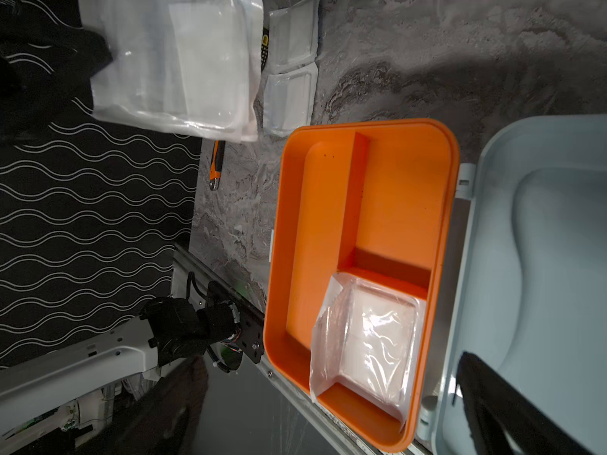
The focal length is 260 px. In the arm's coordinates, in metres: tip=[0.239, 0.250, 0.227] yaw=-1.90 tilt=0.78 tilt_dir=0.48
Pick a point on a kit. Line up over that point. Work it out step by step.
Kit: at (377, 337)
Spot straight below the gripper: (424, 308)
Error right in the image ≈ -0.042 m
Error up in the image ≈ -0.030 m
Image right, in the arm's axes = (cos(yaw), sin(yaw)) = (cos(-1.90), sin(-1.90)) = (-0.323, -0.946)
Image up, in the arm's axes = (-sin(yaw), cos(yaw)) = (0.946, -0.323)
Move = error right × image right + error up × image up = -0.042 × (-0.323, -0.946) + (-0.030) × (0.946, -0.323) = (-0.015, 0.049) m
Target = tip + move = (0.239, 0.250) + (-0.015, 0.049) = (0.224, 0.299) m
Length of the move = √((-0.015)² + 0.049²) = 0.051 m
Lined up to begin with (within 0.02 m)? 0.051 ≥ 0.02, so no
